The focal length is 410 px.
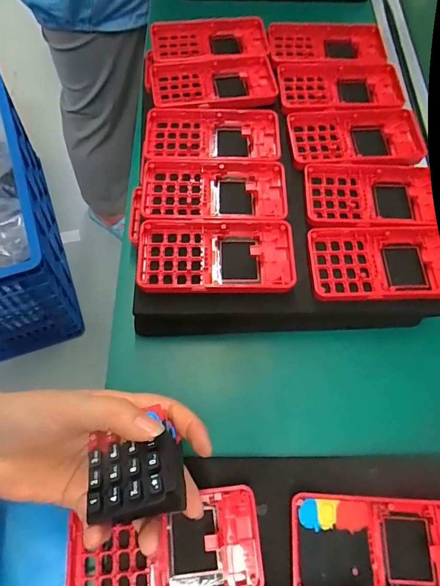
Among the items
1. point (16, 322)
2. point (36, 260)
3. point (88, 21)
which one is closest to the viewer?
point (88, 21)

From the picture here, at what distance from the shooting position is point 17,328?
95.4cm

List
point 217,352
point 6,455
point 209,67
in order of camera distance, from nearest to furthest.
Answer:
1. point 6,455
2. point 217,352
3. point 209,67

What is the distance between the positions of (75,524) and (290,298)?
216mm

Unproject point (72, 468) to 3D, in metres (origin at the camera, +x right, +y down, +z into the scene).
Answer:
(-0.094, 0.112, 0.260)

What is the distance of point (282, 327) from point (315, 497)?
0.423 ft

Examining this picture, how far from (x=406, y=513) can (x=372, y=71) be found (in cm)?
42.6

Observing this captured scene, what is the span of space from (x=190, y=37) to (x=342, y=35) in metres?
0.17

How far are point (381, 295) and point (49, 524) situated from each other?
0.32 metres

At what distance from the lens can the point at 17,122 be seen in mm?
1095

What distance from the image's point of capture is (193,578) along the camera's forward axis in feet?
0.86

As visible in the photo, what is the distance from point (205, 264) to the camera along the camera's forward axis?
0.33m

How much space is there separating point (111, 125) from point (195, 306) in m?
0.73

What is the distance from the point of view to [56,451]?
25.6 centimetres

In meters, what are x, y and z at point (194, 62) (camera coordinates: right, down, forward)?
(-0.027, -0.242, 0.426)

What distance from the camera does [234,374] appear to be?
0.39m

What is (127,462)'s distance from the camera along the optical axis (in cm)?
22.6

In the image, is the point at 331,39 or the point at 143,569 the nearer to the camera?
the point at 143,569

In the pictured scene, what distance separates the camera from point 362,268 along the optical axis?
33.1 cm

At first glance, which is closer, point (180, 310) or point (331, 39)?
point (180, 310)

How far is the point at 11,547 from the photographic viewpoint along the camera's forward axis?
32.1 centimetres

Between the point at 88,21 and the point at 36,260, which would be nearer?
the point at 88,21

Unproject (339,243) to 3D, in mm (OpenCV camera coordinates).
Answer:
(101, -42, 343)
